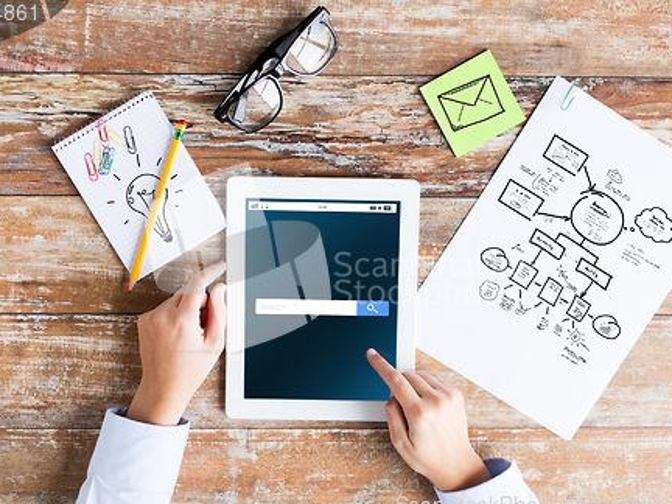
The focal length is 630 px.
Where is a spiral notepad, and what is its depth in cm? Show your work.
Position in the image: (134, 182)
Edge pixels: (94, 122), (189, 249)
Span in the image = sqrt((189 - 94)**2 + (249 - 122)**2) = 159 px
Physical span ~ 15.3 cm
Depth = focal length * physical span / span in the image = 630 * 15.3 / 159 = 60.6 cm
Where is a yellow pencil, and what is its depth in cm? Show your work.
Position in the image: (156, 204)
Edge pixels: (129, 290), (182, 120)
Span in the image = sqrt((182 - 129)**2 + (290 - 120)**2) = 178 px
Physical span ~ 16.9 cm
Depth = focal length * physical span / span in the image = 630 * 16.9 / 178 = 59.8 cm
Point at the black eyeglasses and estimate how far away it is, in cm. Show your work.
Position in the image: (273, 66)
Edge pixels: (229, 122), (329, 13)
Span in the image = sqrt((329 - 229)**2 + (122 - 13)**2) = 148 px
Physical span ~ 14.1 cm
Depth = focal length * physical span / span in the image = 630 * 14.1 / 148 = 60.0 cm
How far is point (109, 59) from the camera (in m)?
0.609
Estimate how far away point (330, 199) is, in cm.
60.3
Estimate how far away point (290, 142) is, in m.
0.615
